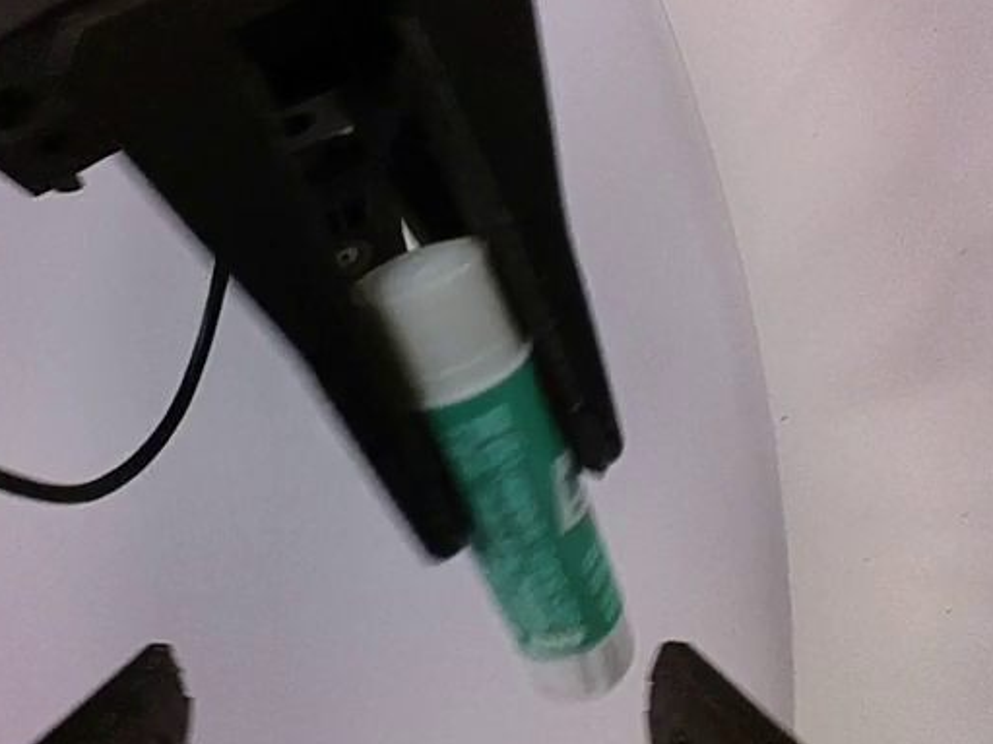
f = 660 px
lateral correction for the green-and-white glue stick at (542, 580): Right.
camera depth of the green-and-white glue stick at (542, 580): 8.4 centimeters.
